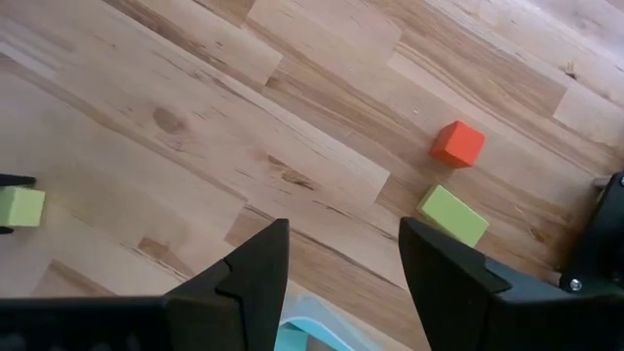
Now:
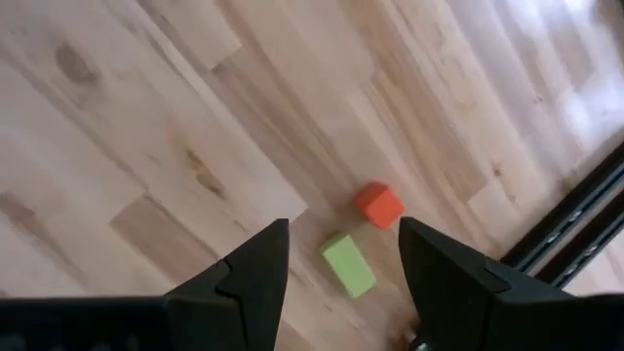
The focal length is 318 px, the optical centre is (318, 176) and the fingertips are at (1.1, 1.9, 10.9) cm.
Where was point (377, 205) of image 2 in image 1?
[454, 141]
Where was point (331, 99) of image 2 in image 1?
[373, 70]
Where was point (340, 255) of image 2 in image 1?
[439, 207]
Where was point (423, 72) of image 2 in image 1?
[448, 14]
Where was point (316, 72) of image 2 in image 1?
[351, 53]
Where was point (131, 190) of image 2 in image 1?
[235, 205]
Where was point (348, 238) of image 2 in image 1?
[440, 188]
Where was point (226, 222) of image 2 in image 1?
[320, 210]
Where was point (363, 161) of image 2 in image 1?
[424, 113]
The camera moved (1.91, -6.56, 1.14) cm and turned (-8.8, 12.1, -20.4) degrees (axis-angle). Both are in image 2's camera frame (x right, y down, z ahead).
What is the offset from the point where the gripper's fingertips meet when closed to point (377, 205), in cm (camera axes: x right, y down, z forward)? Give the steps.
Match in image 1: (454, 141)
Lens distortion: small
With the camera's turn undone = (454, 141) rotated by (8.8, -12.1, 20.4) degrees = (395, 132)
Shift in y = 132 - 205 = -73 px
Pixels from centre = 132 - 176 = -44 px
Depth = (focal length * move down - pixels from centre * move ahead) / shift = (318 * (-6.56) - (-44) * 1.14) / (-73) = (-2086.08 - (-50.16)) / (-73) = -2035.92 / (-73) = 27.9 cm
Right of the camera = (x - centre x) * depth / focal length = (377 - 318) * 27.9 / 318 = 5.2 cm
Down from the camera = (y - centre y) * depth / focal length = (205 - 176) * 27.9 / 318 = 2.5 cm
Offset = (right, down, depth) - fingertips = (5.2, 2.5, 27.9) - (1.1, 1.9, 10.9) = (4.1, 0.6, 17.0) cm
Would the fingertips close on that exact spot? no
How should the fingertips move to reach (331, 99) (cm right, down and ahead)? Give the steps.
Match in image 1: (373, 70)
Lens distortion: small
With the camera's turn undone = (373, 70) rotated by (8.8, -12.1, 20.4) degrees = (351, 32)
Shift in y = 32 - 99 = -67 px
Pixels from centre = 32 - 176 = -144 px
Depth = (focal length * move down - pixels from centre * move ahead) / shift = (318 * (-6.56) - (-144) * 1.14) / (-67) = (-2086.08 - (-164.16)) / (-67) = -1921.92 / (-67) = 28.7 cm
Right of the camera = (x - centre x) * depth / focal length = (331 - 318) * 28.7 / 318 = 1.2 cm
Down from the camera = (y - centre y) * depth / focal length = (99 - 176) * 28.7 / 318 = -6.9 cm
Offset = (right, down, depth) - fingertips = (1.2, -6.9, 28.7) - (1.1, 1.9, 10.9) = (0.1, -8.8, 17.8) cm
Would the fingertips close on that exact spot? no
